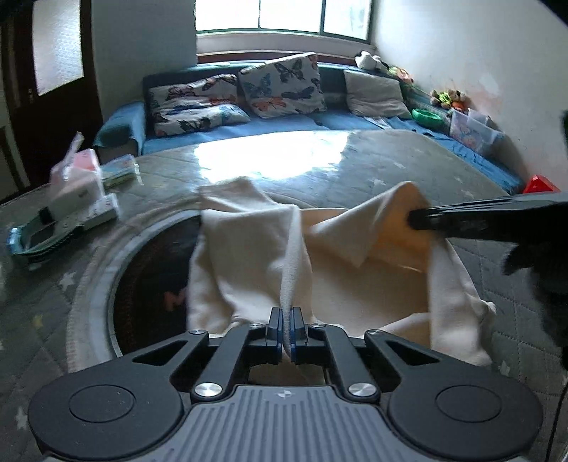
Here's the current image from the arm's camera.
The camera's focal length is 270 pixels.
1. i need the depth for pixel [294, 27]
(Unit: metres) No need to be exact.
2.06 metres
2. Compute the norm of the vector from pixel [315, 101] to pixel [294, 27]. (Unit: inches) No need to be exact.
51 inches
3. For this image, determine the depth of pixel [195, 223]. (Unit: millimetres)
289 millimetres
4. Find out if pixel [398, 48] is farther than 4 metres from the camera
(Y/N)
N
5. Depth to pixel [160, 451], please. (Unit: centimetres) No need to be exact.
4 centimetres
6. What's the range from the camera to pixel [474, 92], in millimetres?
1523 millimetres
